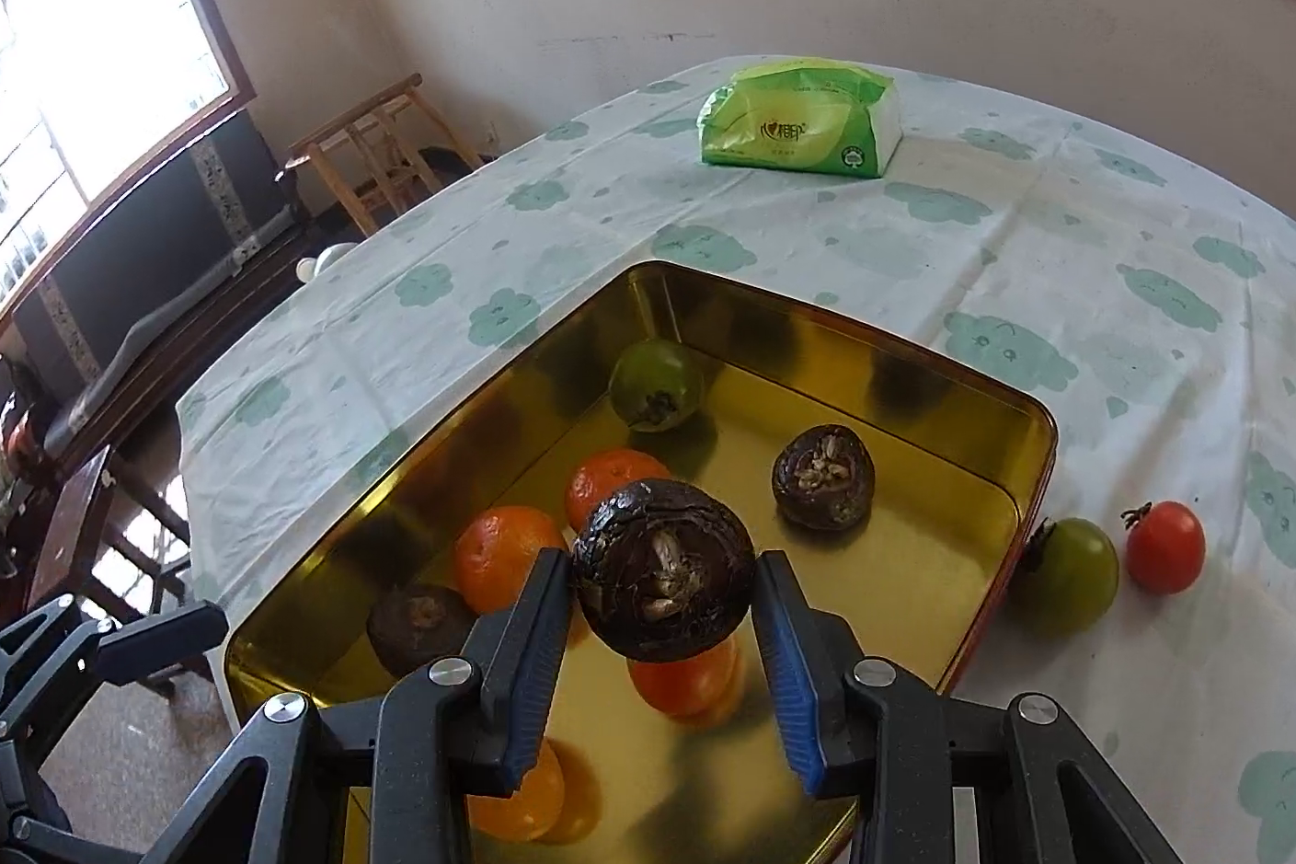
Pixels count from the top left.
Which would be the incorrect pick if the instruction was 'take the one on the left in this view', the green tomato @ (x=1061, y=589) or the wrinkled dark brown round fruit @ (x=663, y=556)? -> The green tomato
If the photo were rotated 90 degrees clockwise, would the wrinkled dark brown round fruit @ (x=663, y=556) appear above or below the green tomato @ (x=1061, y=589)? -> Above
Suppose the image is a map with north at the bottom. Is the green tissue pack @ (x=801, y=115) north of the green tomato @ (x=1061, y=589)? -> No
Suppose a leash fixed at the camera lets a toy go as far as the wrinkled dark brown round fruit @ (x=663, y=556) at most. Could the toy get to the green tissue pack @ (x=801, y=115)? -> No
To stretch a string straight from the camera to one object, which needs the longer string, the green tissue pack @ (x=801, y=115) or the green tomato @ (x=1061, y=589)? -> The green tissue pack
